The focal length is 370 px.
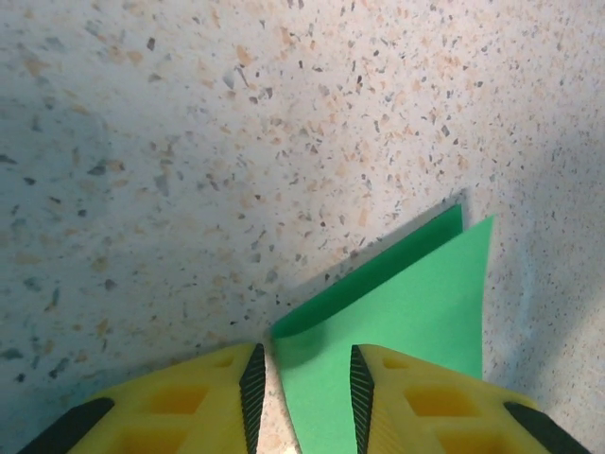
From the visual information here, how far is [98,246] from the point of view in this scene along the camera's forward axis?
0.07m

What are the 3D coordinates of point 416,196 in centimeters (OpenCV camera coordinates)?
(3.9, -1.0, 12.6)

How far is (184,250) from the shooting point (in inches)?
3.18

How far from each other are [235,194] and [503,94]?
0.419 ft

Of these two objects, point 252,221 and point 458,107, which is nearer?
point 252,221

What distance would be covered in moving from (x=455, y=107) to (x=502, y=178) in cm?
4.8

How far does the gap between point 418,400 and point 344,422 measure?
0.07 meters

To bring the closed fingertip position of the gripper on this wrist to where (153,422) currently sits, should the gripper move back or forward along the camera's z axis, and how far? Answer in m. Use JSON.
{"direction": "back", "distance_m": 0.037}

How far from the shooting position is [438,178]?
13.2 cm

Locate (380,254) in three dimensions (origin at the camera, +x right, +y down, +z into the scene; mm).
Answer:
(25, 9, 119)

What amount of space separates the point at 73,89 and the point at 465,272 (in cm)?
14.7

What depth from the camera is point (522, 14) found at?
0.501 ft

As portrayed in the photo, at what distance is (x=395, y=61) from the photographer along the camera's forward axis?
112mm

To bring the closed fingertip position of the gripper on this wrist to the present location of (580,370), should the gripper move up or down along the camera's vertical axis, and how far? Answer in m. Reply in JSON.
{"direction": "down", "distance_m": 0.070}

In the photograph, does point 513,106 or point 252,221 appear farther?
point 513,106

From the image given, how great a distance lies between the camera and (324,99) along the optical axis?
0.10m

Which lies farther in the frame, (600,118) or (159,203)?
(600,118)

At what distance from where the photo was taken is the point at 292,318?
101 mm

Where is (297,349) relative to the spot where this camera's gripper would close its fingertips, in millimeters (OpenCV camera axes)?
(-3, 0, 10)

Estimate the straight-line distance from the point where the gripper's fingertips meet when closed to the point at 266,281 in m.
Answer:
0.02

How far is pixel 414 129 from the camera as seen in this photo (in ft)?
0.40

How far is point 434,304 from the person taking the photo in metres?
0.15

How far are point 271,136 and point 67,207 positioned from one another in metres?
0.05

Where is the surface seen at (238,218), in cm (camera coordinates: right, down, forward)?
(-1.5, -0.2, 8.8)

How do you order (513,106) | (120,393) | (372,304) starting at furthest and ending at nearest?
(513,106) > (372,304) > (120,393)

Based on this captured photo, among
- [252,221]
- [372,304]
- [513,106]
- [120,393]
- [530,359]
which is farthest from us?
[530,359]

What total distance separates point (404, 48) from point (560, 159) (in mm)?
135
